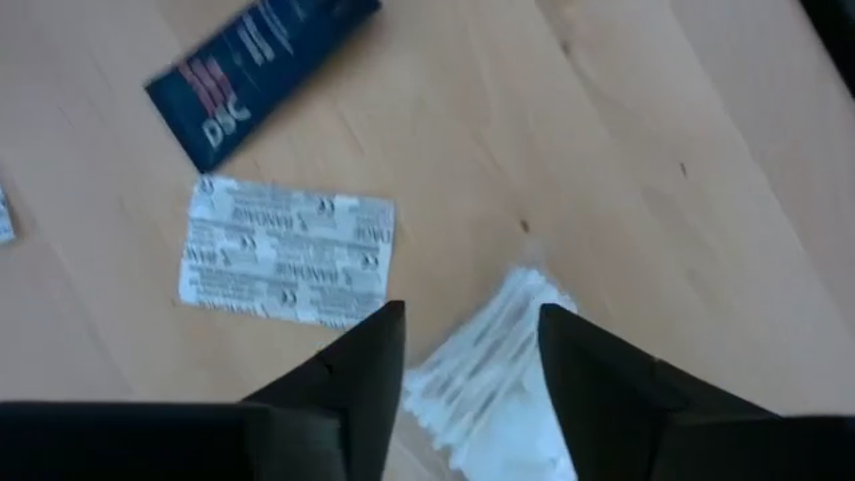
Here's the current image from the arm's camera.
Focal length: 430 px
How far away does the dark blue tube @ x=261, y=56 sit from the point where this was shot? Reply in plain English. Estimated at 6.5 in.
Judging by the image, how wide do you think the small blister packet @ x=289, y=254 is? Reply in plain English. Somewhere near 2.2 in.
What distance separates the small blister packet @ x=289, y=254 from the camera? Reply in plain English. Approximately 7.3 in.
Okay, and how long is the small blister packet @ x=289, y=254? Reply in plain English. About 3.5 in.
